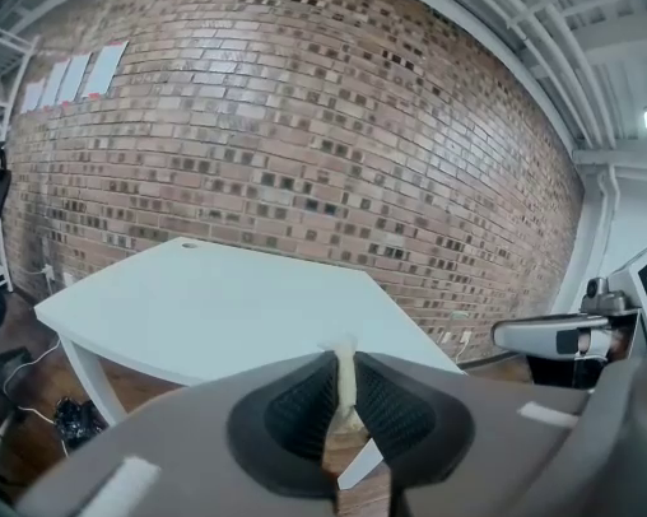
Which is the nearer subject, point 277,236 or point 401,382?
point 401,382

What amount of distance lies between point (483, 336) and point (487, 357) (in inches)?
15.12

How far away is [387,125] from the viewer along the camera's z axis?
69.4cm

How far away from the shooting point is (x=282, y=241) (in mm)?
771

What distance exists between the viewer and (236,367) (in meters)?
0.23

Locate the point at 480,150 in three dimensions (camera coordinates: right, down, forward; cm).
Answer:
(86.3, -60.7, 78.1)

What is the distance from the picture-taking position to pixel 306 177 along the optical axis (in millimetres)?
716

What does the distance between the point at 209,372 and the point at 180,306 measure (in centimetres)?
17.0

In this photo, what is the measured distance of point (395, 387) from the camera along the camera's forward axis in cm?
6.5

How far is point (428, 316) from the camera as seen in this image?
101.2cm

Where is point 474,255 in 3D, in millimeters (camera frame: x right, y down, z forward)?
(902, -19, 954)

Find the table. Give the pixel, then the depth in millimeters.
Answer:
(217, 316), 327 millimeters

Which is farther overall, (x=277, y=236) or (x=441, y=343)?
(x=441, y=343)

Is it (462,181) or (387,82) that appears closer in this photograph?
(387,82)

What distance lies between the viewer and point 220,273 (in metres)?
0.49

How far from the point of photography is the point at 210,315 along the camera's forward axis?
1.065ft

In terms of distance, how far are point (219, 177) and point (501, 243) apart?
63.94 inches

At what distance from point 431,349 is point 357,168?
68.9 centimetres
